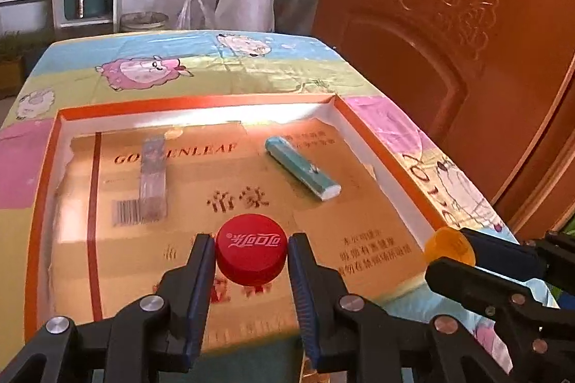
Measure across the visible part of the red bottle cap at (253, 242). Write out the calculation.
True size ≈ 3.1 cm
Opposite edges: (234, 283), (266, 216)
Size in the image = √((266 − 234)² + (283 − 216)²) = 74 px
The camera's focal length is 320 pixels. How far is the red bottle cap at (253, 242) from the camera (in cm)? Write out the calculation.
Distance = focal length × true size ÷ size in the image = 320 × 3.1 ÷ 74 = 13.4 cm
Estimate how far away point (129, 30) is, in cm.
153.0
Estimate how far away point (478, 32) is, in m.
0.49
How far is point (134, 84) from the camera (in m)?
0.37
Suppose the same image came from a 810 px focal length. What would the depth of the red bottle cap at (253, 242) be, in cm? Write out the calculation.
Distance = focal length × true size ÷ size in the image = 810 × 3.1 ÷ 74 = 33.9 cm
